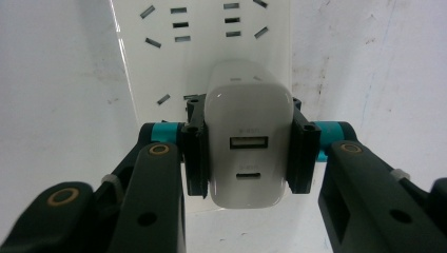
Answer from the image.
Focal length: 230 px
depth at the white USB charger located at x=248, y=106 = 7cm
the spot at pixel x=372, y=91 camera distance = 17cm
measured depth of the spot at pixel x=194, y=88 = 12cm
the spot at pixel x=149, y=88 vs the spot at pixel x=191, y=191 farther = The spot at pixel x=149, y=88
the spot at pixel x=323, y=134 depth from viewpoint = 8cm
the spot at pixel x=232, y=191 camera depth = 8cm
